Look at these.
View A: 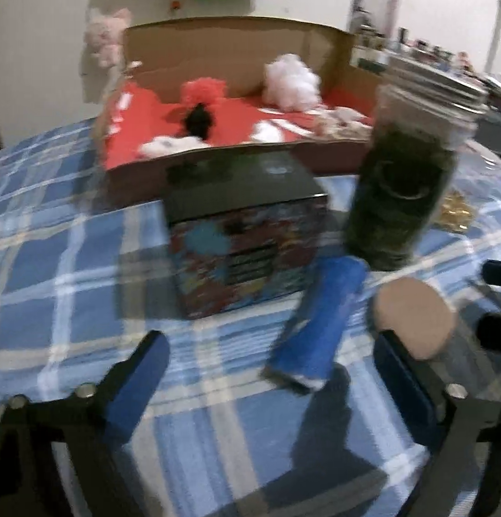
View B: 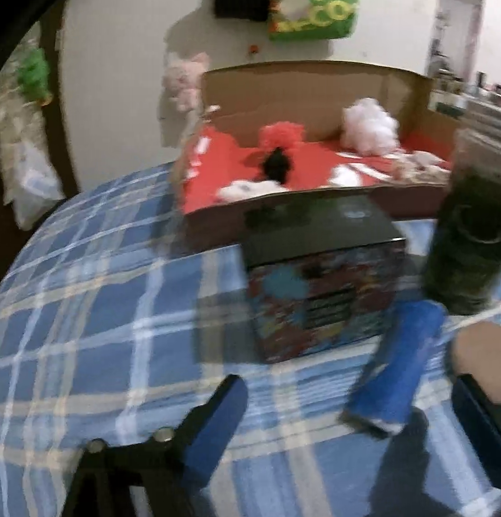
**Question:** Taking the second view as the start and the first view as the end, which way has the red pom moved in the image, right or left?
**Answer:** left

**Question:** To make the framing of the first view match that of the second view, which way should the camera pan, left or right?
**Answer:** left

